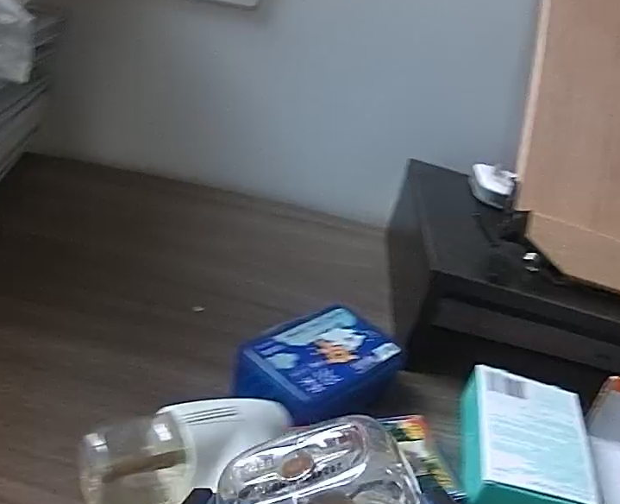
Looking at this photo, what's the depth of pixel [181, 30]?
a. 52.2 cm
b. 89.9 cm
a
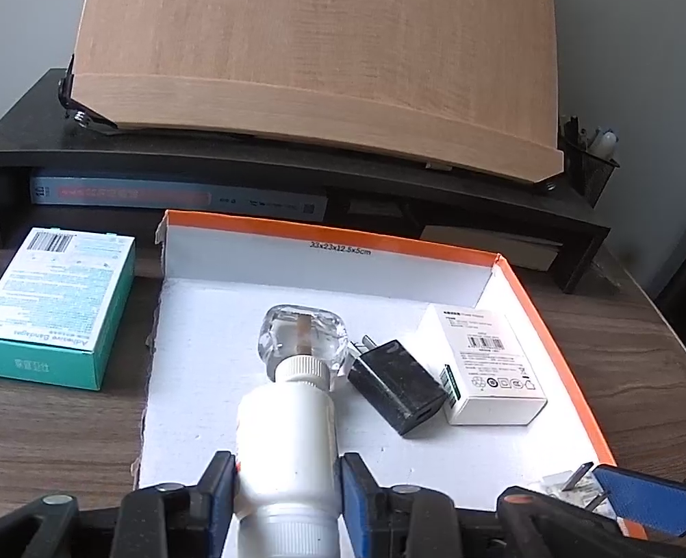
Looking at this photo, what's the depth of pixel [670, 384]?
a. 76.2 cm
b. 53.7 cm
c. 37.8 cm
c
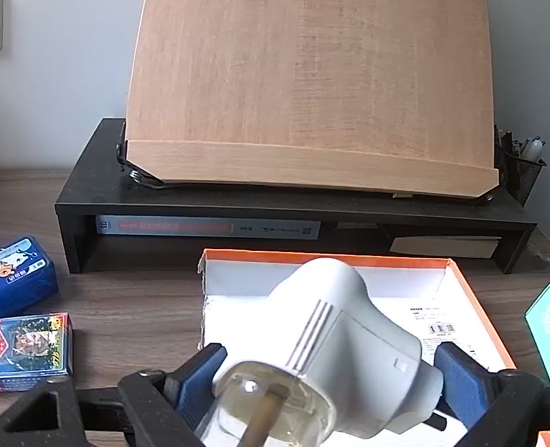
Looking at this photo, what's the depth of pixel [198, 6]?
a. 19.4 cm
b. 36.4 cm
b
